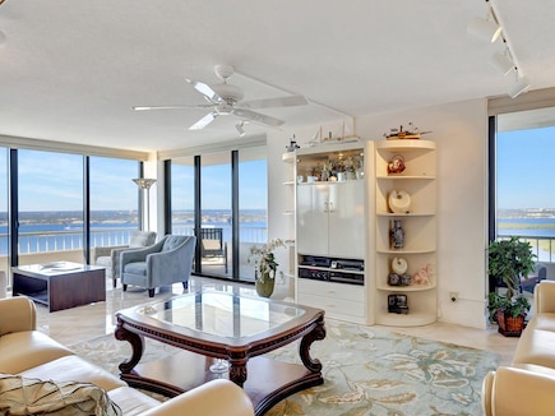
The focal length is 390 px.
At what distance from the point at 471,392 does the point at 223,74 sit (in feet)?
9.23

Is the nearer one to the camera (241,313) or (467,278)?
(241,313)

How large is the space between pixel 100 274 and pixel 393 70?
4185mm

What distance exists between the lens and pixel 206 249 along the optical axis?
6964mm

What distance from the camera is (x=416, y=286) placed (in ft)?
13.7

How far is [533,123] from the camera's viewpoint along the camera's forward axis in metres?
4.11

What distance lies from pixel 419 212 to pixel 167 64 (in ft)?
9.73

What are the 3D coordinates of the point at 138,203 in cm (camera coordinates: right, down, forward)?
(-274, -9, 782)

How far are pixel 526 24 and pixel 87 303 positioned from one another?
518cm

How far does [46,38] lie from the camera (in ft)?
8.31

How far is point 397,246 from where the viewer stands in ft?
14.1

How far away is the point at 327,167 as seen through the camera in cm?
463

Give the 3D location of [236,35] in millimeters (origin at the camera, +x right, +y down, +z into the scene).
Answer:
(-256, -1091, 2471)

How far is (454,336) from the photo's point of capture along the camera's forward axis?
12.2 feet

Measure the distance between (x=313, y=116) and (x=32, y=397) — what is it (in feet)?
13.7

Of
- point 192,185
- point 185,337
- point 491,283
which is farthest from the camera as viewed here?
point 192,185

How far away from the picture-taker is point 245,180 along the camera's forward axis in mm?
6404

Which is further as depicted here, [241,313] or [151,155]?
[151,155]

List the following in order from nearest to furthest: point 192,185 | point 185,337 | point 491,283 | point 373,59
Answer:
point 185,337
point 373,59
point 491,283
point 192,185

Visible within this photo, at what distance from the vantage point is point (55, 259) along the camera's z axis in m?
7.24

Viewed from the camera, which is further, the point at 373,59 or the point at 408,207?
the point at 408,207

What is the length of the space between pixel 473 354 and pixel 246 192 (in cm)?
408

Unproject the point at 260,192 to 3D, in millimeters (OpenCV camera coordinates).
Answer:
(-259, -255, 6233)
